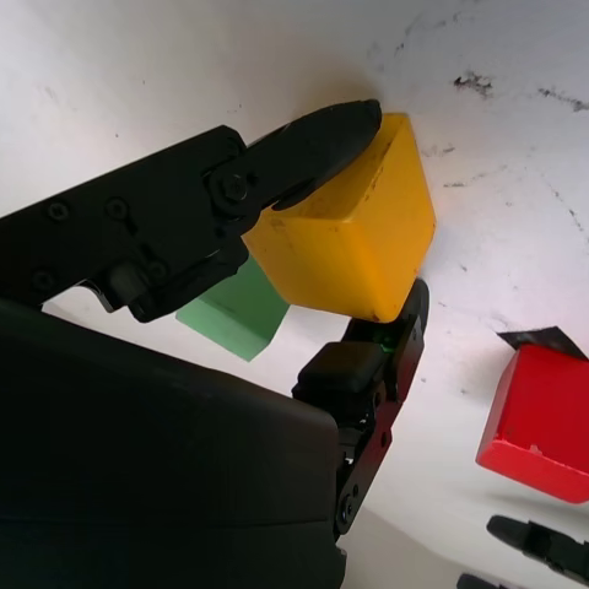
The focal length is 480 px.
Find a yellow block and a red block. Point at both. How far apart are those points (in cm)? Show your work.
Yellow block: at (344, 252), depth ≈ 12.8 cm
Red block: at (557, 428), depth ≈ 19.7 cm
Gap across the image ≈ 11.6 cm
Depth gap = 19.7 - 12.8 = 6.9 cm
Straight-line distance = sqrt(gap across the image^2 + depth gap^2) = sqrt(11.6^2 + 6.9^2) = 13.5 cm
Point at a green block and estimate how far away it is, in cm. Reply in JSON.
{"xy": [241, 312], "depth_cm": 23.5}
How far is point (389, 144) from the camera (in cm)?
13.7
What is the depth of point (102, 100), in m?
0.22
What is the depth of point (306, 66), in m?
0.15
